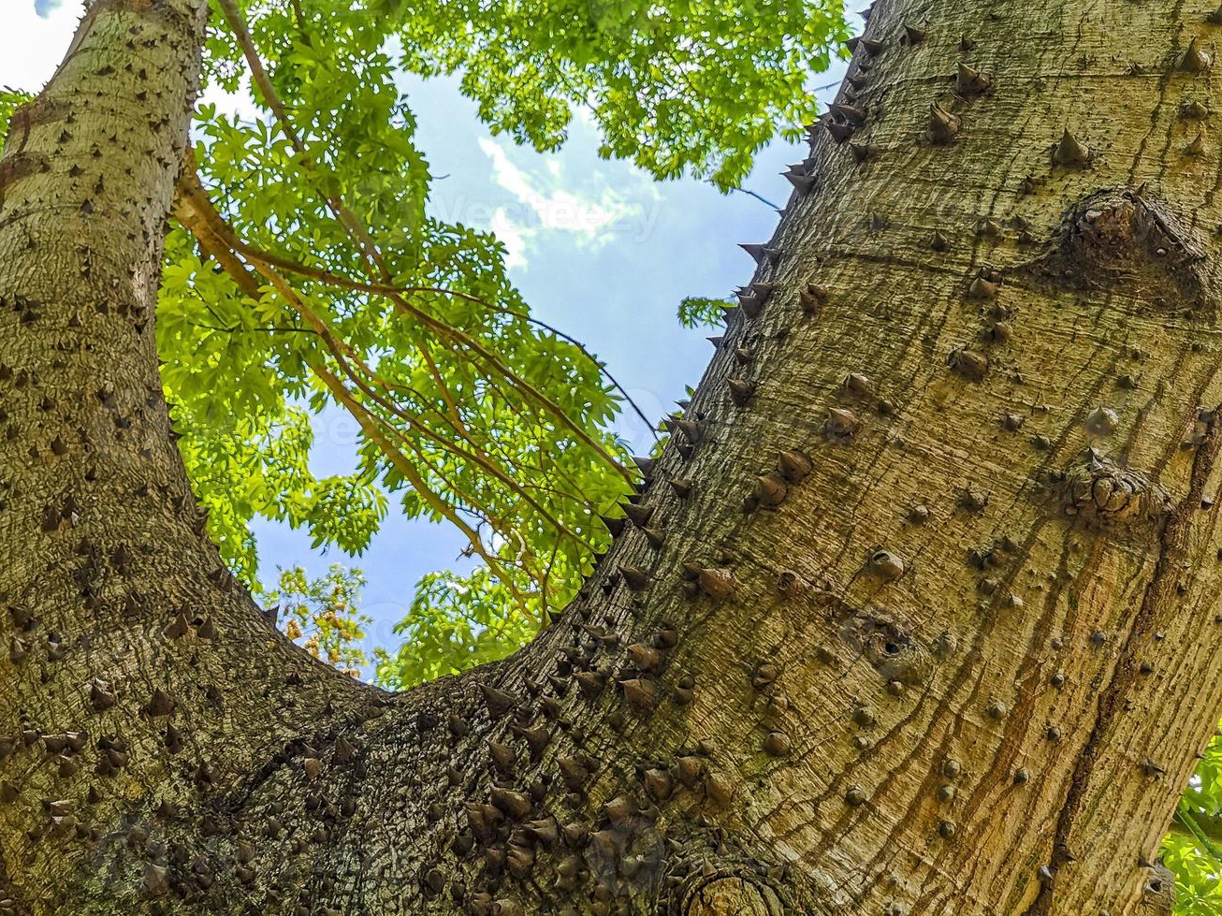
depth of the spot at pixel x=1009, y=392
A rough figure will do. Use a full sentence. From where the picture was taken, the spot at pixel x=1009, y=392 is about 66 cm away.
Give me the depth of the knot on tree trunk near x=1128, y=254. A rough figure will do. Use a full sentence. The knot on tree trunk near x=1128, y=254 has a depth from the camera of 67 cm.
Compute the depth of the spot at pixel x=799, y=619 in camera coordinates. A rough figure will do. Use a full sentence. The depth at the spot at pixel x=799, y=619 is 64 cm.
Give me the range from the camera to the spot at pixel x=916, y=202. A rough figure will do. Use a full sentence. The estimated depth of the spot at pixel x=916, y=202 from the camera is 74 cm.
